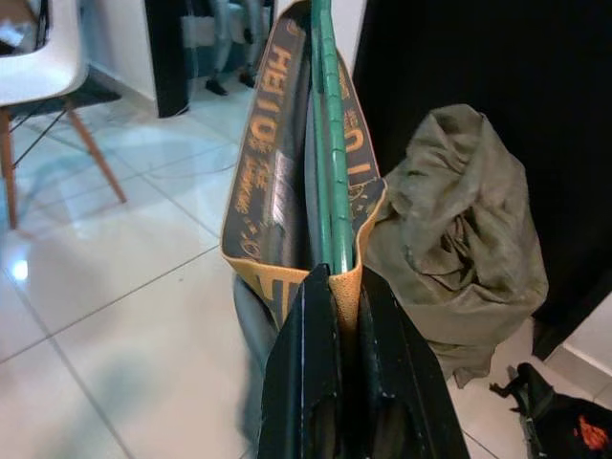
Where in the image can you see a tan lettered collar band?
(262, 183)

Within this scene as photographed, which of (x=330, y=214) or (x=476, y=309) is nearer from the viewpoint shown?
(x=330, y=214)

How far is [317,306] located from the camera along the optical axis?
78 mm

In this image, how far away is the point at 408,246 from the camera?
877 mm

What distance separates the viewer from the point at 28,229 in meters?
1.24

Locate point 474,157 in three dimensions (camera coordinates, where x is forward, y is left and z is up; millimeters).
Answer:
(876, -383, 157)

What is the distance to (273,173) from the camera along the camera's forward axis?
161mm

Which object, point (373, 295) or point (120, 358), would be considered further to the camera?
point (120, 358)

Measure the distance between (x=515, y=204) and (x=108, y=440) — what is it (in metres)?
1.02

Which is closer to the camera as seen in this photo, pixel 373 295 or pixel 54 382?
pixel 373 295

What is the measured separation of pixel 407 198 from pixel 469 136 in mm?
207

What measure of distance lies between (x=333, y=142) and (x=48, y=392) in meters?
1.04

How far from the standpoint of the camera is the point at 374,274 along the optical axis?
0.291ft

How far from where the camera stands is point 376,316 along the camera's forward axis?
0.08 metres

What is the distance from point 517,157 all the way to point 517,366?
1.730 ft

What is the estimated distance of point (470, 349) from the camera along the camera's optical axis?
35.69 inches

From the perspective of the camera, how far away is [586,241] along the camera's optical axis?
2.940 feet

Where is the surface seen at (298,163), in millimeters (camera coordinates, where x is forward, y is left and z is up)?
(159, 3, 26)
